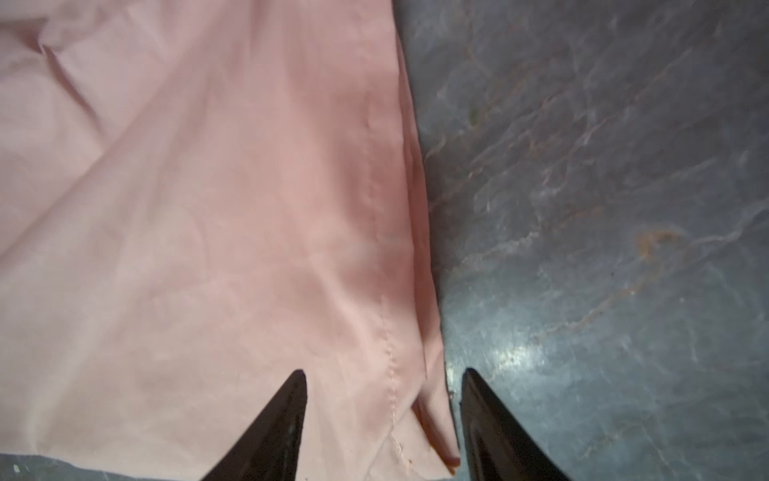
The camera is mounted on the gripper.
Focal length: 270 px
the pink cloth at 214,249 left/right of gripper	left
the pink cloth at 214,249 axial distance ahead of gripper	6.3 centimeters
